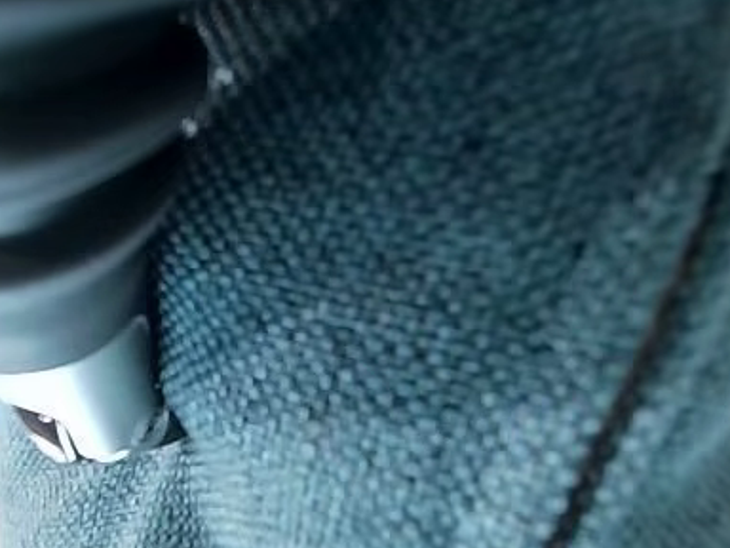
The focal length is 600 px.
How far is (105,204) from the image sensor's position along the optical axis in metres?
0.061

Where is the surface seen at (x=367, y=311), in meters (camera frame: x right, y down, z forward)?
(0.000, 0.005, 0.077)

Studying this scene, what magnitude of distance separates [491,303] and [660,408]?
0.86 inches

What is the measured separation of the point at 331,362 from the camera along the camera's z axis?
7.7 centimetres

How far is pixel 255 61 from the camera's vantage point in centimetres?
7.3

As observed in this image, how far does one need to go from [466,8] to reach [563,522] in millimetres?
61

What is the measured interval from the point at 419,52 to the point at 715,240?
0.037 metres

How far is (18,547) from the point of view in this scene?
111 millimetres

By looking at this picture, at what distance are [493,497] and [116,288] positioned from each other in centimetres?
5.3

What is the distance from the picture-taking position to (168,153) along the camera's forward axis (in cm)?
6.8

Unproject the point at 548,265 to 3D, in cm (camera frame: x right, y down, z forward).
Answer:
(2.1, -0.1, 7.7)

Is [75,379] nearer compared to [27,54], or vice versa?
[27,54]

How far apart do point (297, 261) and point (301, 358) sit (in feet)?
0.041

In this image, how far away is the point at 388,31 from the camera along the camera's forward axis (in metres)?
0.074

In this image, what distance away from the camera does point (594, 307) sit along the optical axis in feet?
0.251

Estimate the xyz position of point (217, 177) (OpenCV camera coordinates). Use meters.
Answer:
(-0.018, -0.012, 0.074)

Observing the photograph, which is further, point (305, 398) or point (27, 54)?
point (305, 398)

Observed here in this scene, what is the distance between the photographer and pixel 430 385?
7.8 cm

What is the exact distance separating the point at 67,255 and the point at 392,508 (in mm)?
52

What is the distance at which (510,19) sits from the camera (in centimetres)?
7.4
